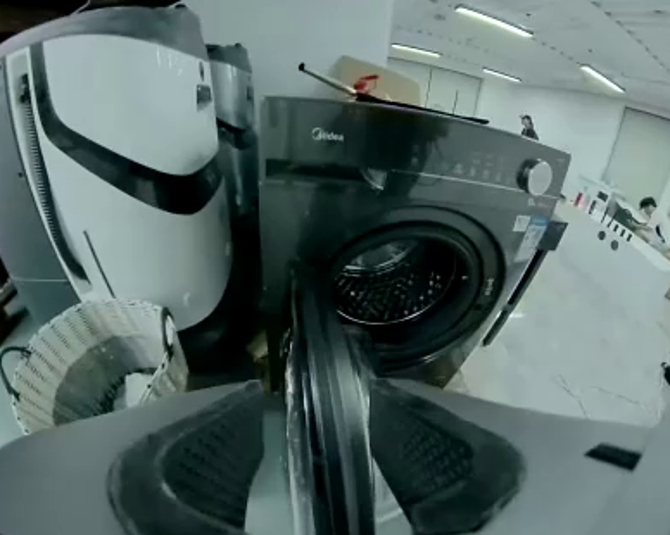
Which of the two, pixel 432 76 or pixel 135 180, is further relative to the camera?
pixel 432 76

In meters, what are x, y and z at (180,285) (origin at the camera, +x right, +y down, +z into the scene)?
(-0.406, 0.051, 0.621)

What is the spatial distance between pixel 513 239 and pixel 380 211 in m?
0.296

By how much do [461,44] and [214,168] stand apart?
612.6 centimetres

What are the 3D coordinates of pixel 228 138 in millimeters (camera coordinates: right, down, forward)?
(-490, -601, 1076)

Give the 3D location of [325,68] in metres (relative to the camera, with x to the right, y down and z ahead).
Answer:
(-0.043, -1.270, 1.406)

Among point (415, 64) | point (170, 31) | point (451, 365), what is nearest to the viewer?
point (170, 31)

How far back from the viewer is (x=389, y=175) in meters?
0.394

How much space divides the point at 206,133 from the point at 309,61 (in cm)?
119.7

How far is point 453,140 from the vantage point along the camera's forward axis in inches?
14.45

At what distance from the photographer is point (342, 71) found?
1.381 meters

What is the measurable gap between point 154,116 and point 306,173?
1.201ft

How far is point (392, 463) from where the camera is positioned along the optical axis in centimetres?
8.3

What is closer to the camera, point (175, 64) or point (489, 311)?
point (175, 64)

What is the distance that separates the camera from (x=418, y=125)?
1.154 feet

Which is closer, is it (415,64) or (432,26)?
(432,26)

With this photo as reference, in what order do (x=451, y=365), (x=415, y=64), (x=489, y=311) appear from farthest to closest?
(x=415, y=64)
(x=451, y=365)
(x=489, y=311)

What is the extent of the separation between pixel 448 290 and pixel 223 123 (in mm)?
1142

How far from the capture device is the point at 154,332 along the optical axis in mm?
593

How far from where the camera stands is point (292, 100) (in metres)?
0.328

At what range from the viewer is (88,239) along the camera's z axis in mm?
450

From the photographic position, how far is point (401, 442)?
77 mm

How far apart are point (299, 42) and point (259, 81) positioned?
0.352 m
